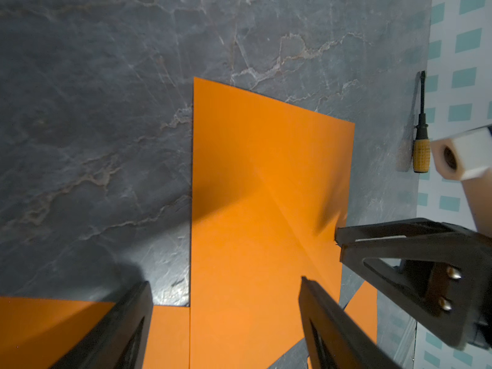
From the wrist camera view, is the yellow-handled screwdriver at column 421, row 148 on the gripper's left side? nope
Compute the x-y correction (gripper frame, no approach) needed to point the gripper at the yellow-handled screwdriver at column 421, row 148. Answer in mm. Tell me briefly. Shift 345 mm to the right and 28 mm down.
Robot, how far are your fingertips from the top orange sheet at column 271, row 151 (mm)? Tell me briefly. roughly 91 mm
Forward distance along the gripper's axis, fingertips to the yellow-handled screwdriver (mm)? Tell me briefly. Approx. 279 mm.
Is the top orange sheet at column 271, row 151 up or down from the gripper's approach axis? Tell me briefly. Shift up.
